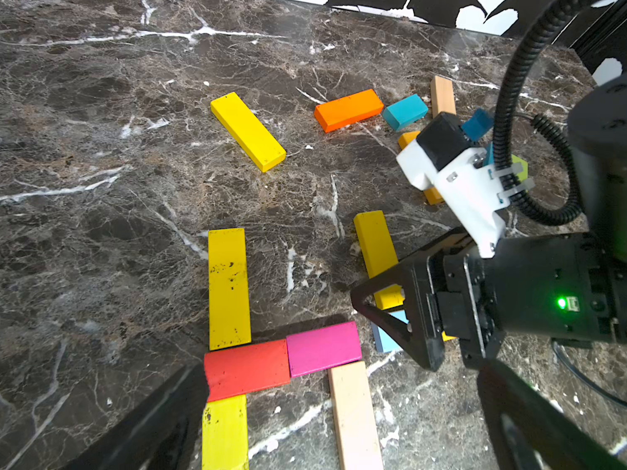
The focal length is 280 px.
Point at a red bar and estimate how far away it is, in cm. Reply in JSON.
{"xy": [247, 370], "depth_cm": 20.7}
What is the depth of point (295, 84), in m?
0.36
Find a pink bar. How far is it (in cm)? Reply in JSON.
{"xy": [323, 348], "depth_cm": 22.7}
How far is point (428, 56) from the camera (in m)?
0.47
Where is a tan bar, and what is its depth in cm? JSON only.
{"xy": [355, 418], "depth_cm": 21.3}
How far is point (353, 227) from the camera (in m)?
0.30
